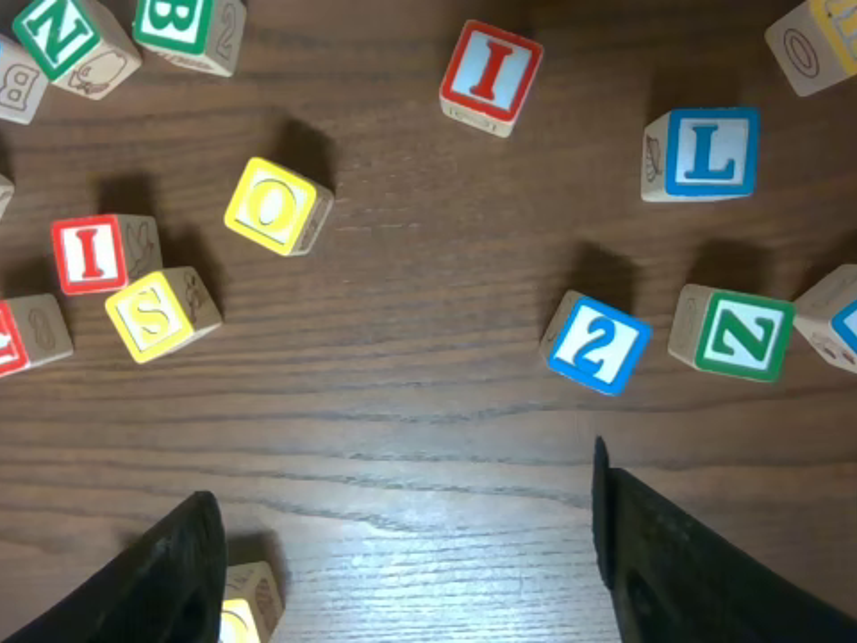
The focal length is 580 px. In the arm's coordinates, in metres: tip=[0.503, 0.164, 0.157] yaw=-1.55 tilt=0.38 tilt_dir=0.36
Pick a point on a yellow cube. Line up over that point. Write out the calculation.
Yellow cube: pixel (279, 211)
Going straight down, the gripper lands at: (443, 371)
Error right in the image ≈ -0.062 m
Error up in the image ≈ 0.066 m
Image right, in the arm's axes = (cos(yaw), sin(yaw)) = (cos(-1.55), sin(-1.55)) = (0.021, -1.000)
Image up, in the arm's axes = (-sin(yaw), cos(yaw)) = (1.000, 0.021)
Move = error right × image right + error up × image up = -0.062 × (0.021, -1.000) + 0.066 × (1.000, 0.021) = (0.065, 0.063) m
Goal = tip + move = (0.503, 0.164) + (0.065, 0.063) = (0.568, 0.227) m
Distance to move = √(0.065² + 0.063²) = 0.091 m
Lined up before moving (within 0.02 m)? 0.091 ≥ 0.02, so no
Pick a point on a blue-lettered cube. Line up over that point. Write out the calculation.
Blue-lettered cube: pixel (597, 338)
Going straight down, the gripper lands at: (443, 371)
Error right in the image ≈ 0.058 m
Error up in the image ≈ 0.019 m
Image right, in the arm's axes = (cos(yaw), sin(yaw)) = (cos(-1.55), sin(-1.55)) = (0.021, -1.000)
Image up, in the arm's axes = (-sin(yaw), cos(yaw)) = (1.000, 0.021)
Move = error right × image right + error up × image up = 0.058 × (0.021, -1.000) + 0.019 × (1.000, 0.021) = (0.020, -0.058) m
Goal = tip + move = (0.503, 0.164) + (0.020, -0.058) = (0.523, 0.106) m
Distance to move = √(0.020² + (-0.058)²) = 0.061 m
Lined up before moving (within 0.02 m)? 0.061 ≥ 0.02, so no
